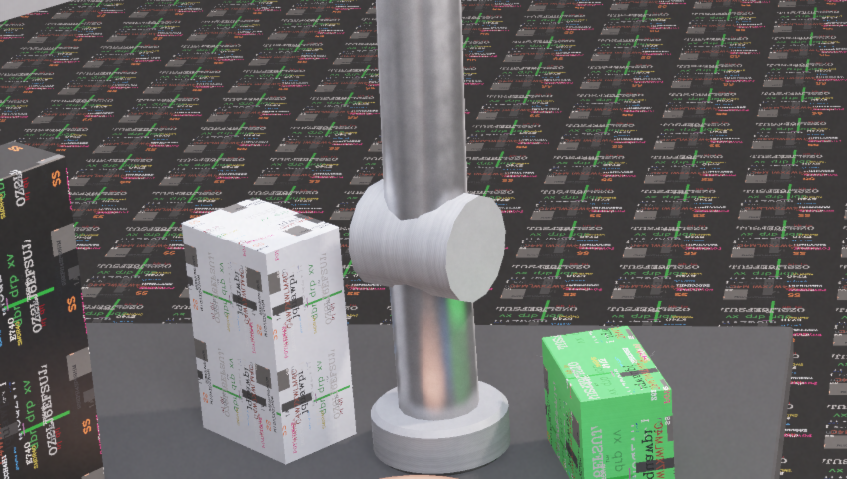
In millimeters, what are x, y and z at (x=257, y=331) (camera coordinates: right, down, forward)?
(-116, 65, 1931)

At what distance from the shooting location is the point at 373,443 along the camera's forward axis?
1.954 m

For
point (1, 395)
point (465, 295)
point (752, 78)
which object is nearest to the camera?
point (1, 395)

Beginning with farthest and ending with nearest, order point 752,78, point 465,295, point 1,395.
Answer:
point 752,78, point 465,295, point 1,395

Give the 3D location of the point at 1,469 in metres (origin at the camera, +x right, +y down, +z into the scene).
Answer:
(-0.269, 0.147, 1.756)

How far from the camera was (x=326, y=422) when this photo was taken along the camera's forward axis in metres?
1.971

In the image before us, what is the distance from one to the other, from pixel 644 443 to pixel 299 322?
0.261 meters

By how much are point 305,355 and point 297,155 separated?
2.572 m

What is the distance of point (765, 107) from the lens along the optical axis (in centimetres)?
456.6

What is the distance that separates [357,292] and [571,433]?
206.1 cm

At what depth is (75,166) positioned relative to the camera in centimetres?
452.6

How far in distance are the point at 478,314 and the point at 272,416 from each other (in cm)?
188.2

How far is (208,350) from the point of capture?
78.20 inches

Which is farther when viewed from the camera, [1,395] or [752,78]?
[752,78]

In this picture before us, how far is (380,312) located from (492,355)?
1.746m

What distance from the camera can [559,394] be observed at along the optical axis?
189.9 centimetres

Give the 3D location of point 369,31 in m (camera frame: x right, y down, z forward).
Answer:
(-0.101, -0.387, 5.128)

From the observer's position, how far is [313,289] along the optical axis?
1933mm

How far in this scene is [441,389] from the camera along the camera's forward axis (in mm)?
1916

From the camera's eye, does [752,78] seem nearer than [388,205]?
No

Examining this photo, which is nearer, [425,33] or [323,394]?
[425,33]

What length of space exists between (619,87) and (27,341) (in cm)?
304.2

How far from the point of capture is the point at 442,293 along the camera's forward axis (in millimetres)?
1878
